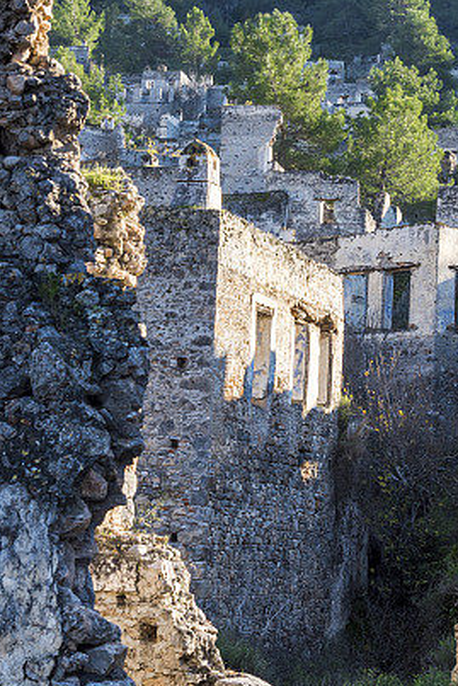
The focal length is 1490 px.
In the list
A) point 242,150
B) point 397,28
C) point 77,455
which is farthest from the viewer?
point 397,28

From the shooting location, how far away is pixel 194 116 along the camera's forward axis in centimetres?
5210

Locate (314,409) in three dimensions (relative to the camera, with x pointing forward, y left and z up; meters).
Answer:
(21.21, -1.21, -0.95)

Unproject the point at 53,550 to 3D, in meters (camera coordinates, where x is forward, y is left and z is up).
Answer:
(6.10, 0.71, -0.84)

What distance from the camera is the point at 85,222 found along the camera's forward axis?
675 cm

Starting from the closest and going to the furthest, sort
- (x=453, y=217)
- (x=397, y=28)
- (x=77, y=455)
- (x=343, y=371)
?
(x=77, y=455)
(x=343, y=371)
(x=453, y=217)
(x=397, y=28)

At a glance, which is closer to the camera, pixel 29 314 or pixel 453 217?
pixel 29 314

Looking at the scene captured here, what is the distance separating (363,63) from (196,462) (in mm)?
42053

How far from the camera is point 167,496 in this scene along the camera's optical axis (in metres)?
17.6

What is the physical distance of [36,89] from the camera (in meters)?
6.89

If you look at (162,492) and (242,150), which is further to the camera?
(242,150)

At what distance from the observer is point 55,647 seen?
598 cm

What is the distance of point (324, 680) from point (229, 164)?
22310 millimetres

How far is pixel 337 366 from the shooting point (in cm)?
2211

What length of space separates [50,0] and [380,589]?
49.9 feet

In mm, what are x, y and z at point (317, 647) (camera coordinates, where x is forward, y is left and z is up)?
(19720, -1170, -4011)

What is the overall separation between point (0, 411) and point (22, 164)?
1.20 meters

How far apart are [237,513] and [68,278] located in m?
12.0

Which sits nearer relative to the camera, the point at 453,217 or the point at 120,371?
the point at 120,371

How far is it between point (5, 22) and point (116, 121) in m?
36.0

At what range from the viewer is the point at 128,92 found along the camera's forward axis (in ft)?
172

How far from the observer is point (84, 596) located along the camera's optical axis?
6221 mm

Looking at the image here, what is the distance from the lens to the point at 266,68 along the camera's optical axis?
41.4 metres
